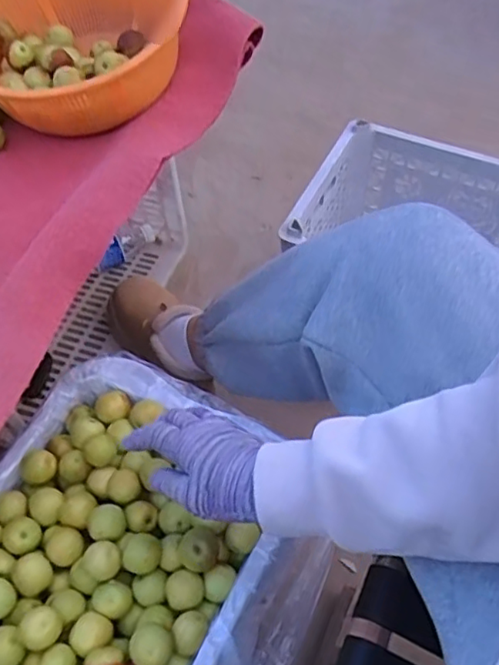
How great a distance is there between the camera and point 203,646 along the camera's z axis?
49.0 centimetres

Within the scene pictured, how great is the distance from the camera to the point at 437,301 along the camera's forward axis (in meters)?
0.48

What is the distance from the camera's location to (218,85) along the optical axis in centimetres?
65.9

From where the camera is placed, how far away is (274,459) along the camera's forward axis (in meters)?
0.43

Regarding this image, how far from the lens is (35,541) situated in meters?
0.56

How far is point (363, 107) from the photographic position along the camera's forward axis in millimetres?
1212

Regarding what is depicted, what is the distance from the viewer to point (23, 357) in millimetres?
512

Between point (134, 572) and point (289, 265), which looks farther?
point (289, 265)

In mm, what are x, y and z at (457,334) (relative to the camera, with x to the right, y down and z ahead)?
(163, 2, 465)

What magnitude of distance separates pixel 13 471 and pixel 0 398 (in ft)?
0.45

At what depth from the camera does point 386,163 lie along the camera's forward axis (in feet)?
3.00

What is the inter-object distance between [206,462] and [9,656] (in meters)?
0.24

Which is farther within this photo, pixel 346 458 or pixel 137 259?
pixel 137 259

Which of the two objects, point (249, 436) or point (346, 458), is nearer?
point (346, 458)

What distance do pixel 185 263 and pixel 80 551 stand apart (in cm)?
59.7

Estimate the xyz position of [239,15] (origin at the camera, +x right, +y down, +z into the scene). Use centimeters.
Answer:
(-1.0, -34.7, 67.9)

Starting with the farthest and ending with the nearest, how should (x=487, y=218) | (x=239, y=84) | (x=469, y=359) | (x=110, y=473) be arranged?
(x=239, y=84)
(x=487, y=218)
(x=110, y=473)
(x=469, y=359)

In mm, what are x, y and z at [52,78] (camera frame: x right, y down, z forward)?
(-205, -265, 650)

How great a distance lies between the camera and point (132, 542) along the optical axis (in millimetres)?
539

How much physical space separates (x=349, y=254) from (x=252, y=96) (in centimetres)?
86.6

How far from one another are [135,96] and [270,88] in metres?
0.70

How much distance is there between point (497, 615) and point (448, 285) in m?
0.24

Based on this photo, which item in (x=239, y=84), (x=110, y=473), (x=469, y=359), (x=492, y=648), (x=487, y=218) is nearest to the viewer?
(x=492, y=648)
